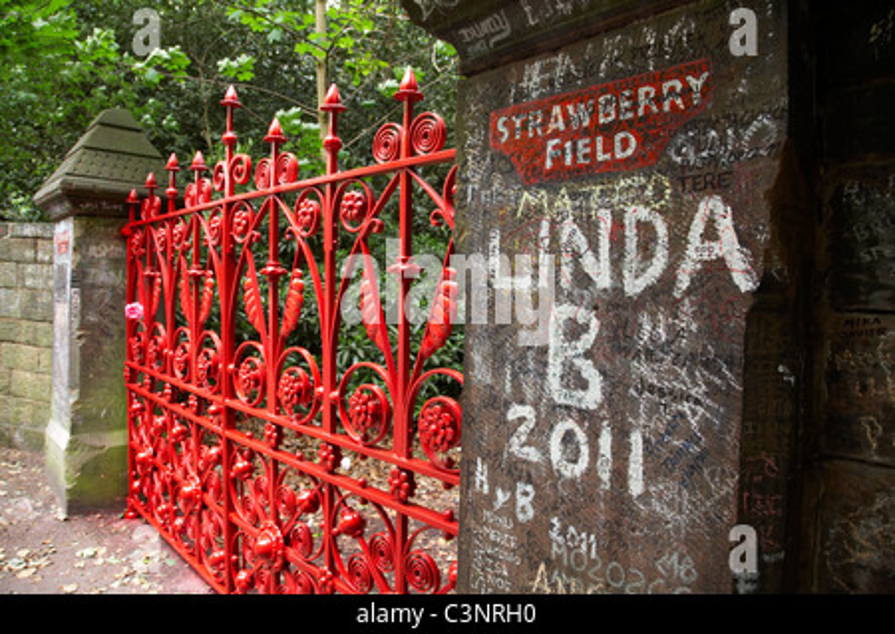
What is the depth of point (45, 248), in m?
5.336
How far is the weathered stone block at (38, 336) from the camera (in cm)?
519.1
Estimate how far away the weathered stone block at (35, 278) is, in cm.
530.9
